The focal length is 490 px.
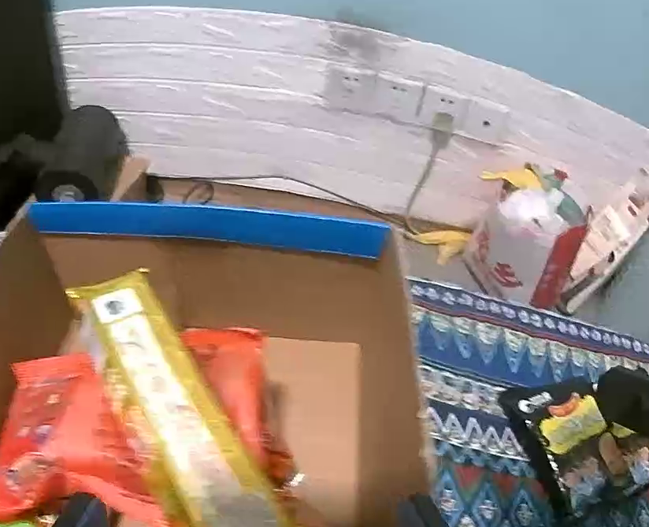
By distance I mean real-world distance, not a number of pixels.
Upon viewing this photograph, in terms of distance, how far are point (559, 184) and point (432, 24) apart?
0.369m

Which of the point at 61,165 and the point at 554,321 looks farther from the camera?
the point at 61,165

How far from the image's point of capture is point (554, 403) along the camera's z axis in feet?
1.064

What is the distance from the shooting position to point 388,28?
2.493 ft

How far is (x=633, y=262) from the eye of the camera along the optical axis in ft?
2.868

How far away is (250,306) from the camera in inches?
12.59

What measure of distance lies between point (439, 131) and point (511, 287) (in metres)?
0.314

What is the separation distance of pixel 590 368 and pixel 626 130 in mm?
677

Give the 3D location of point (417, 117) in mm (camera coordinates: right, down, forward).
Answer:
(177, -277, 873)

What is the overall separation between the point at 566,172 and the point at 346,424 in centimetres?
82.9

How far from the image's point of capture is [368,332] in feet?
1.009

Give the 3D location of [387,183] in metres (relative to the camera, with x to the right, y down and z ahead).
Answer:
(0.129, -0.167, 0.982)

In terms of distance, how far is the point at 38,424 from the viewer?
0.188 meters

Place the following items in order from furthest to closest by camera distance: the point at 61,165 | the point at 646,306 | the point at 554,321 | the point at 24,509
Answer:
the point at 646,306
the point at 61,165
the point at 554,321
the point at 24,509

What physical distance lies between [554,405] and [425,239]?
0.719m

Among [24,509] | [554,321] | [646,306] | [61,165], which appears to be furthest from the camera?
[646,306]

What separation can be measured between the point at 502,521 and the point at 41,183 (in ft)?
2.641

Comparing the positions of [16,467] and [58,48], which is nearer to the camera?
[16,467]

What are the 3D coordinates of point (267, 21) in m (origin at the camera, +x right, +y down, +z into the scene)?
(-0.080, -0.423, 0.760)

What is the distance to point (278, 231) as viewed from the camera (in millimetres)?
274

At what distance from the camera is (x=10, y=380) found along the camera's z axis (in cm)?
23.9

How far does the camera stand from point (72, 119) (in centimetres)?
80.9

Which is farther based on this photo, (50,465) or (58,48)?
(58,48)
